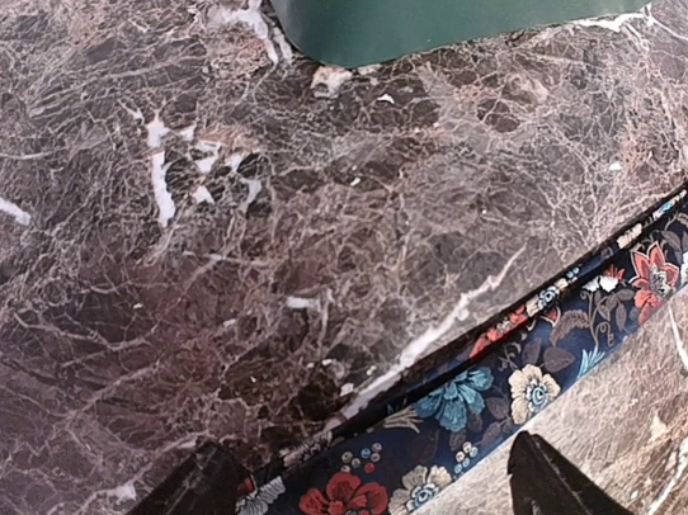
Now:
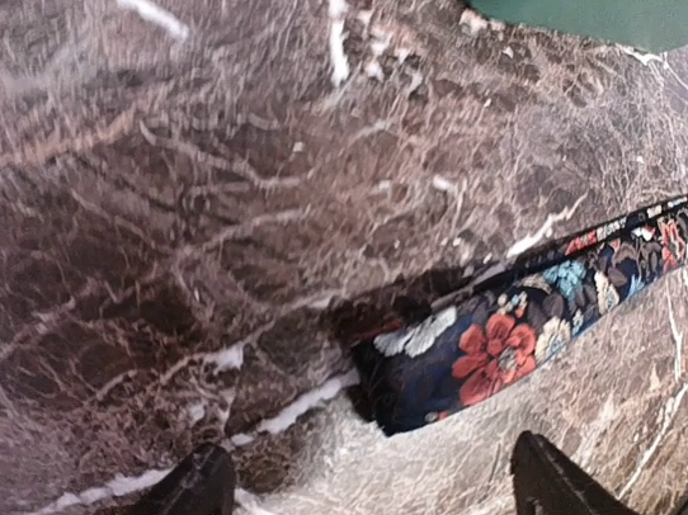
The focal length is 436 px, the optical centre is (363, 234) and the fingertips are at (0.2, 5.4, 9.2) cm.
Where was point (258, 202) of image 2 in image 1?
[114, 365]
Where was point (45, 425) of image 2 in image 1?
out of view
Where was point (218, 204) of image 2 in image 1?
[85, 373]
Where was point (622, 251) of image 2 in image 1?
[566, 322]
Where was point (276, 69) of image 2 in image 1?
[105, 229]
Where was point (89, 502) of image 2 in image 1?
out of view
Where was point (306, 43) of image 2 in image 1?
[129, 190]
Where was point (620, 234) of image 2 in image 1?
[563, 298]
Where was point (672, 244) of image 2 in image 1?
[654, 277]
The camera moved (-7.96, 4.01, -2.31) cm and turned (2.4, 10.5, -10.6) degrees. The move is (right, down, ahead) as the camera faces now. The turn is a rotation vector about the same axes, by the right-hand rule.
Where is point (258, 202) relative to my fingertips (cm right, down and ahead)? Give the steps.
Match in image 1: (114, 365)
Lens distortion: too large to triangulate
Depth by eye: about 12.8 cm
Right of the camera = (x - centre x) * depth / focal length = (258 - 363) * 12.8 / 436 = -3.1 cm
Down from the camera = (y - centre y) * depth / focal length = (202 - 234) * 12.8 / 436 = -0.9 cm
Offset = (right, down, depth) - fingertips = (-3.1, -0.9, 12.8) - (0.2, 5.4, 9.2) = (-3.3, -6.3, 3.6) cm
Between the fingers? no
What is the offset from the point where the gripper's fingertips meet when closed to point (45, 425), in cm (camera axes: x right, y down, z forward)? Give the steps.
Match in image 1: out of view, so can't triangulate
Depth by eye: about 9.2 cm
Right of the camera: about -9.0 cm
Down from the camera: about 5.4 cm
Offset = (right, down, depth) - fingertips = (-9.0, 5.4, 9.2) - (0.2, 5.4, 9.2) = (-9.2, 0.0, 0.0) cm
Between the fingers? no
